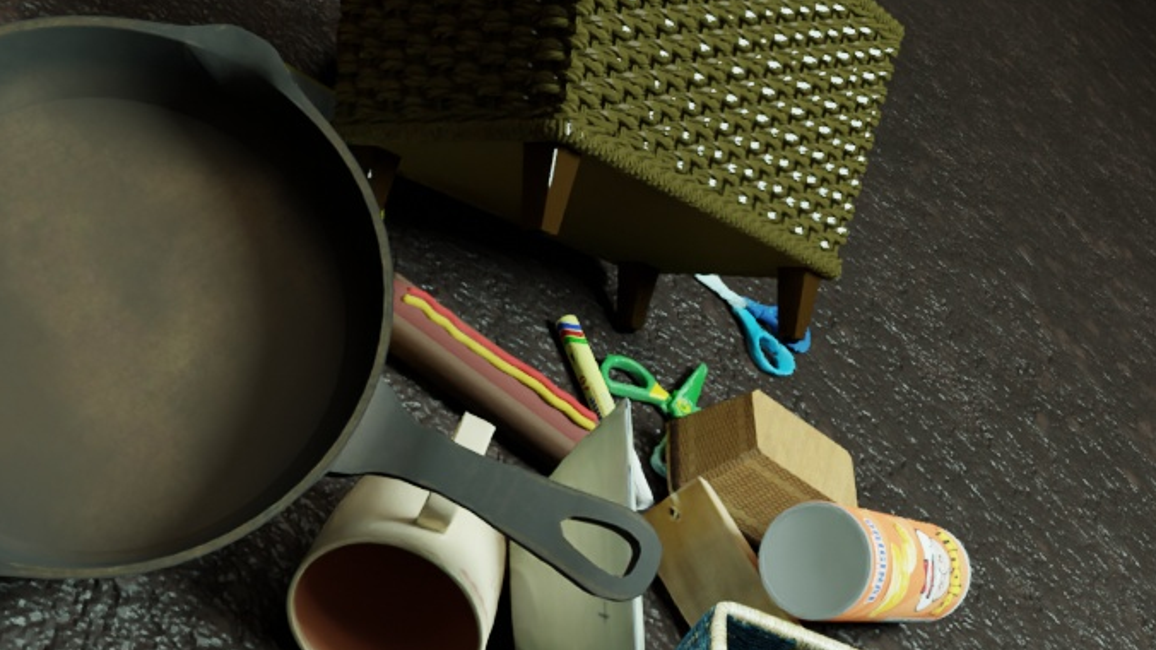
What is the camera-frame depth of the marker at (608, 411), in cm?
91.8
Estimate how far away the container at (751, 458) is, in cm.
93.0
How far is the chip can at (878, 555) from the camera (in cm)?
89.9
